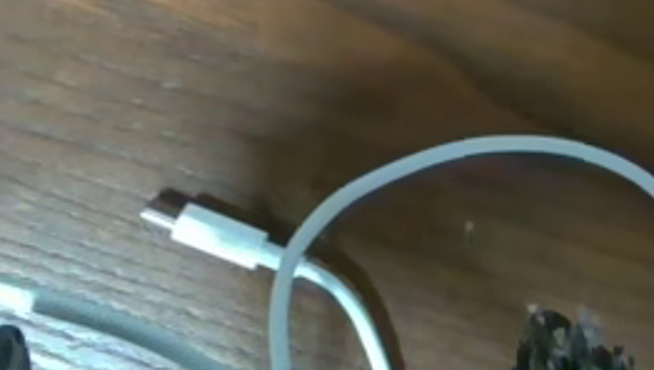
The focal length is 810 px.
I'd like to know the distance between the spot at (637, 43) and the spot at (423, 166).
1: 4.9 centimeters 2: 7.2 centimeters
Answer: 1: 4.9 centimeters
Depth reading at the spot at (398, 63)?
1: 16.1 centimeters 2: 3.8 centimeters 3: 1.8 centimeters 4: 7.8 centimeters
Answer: 1: 16.1 centimeters
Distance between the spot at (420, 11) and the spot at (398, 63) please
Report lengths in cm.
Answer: 1.2 centimeters
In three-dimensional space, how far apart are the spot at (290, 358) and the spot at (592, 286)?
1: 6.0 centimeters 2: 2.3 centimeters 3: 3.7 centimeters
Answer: 1: 6.0 centimeters
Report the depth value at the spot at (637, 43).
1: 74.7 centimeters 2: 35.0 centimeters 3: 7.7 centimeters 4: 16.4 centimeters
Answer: 4: 16.4 centimeters
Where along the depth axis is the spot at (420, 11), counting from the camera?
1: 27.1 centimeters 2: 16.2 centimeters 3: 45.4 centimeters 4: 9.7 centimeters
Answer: 2: 16.2 centimeters
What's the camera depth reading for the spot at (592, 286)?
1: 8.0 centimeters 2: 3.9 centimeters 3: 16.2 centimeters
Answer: 3: 16.2 centimeters
